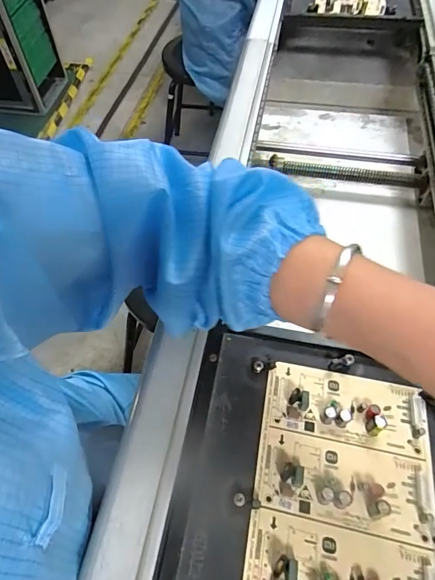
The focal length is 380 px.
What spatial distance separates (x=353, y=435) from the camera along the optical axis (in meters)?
0.309

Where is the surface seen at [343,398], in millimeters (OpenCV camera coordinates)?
(102, 89, 324)

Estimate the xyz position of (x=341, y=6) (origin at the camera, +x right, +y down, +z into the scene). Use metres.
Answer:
(0.227, -0.521, 0.710)

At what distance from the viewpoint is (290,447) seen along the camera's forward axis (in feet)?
0.999

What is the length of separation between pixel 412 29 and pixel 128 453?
89.4 centimetres

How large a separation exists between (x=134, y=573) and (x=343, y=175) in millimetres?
554

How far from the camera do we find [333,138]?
688 mm

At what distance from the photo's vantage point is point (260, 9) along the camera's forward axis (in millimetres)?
757

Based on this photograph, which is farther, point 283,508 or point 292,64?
point 292,64

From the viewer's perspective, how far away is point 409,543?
0.272 metres

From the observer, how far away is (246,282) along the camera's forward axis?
0.818 ft

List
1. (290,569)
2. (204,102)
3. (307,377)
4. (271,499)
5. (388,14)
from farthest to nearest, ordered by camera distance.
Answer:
(204,102) → (388,14) → (307,377) → (271,499) → (290,569)

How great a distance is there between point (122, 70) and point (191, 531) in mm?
2424

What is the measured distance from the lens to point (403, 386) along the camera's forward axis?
32.9cm

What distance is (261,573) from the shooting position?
0.261m

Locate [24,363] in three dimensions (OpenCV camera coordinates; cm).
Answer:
(-9.1, 3.5, 17.5)

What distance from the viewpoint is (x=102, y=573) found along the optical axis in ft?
0.826

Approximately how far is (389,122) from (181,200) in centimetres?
59.4

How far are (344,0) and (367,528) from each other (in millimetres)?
848

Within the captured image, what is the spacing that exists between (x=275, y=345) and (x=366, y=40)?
2.715ft

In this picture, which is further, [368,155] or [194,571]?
[368,155]

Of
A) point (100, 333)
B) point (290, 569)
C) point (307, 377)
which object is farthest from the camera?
point (100, 333)
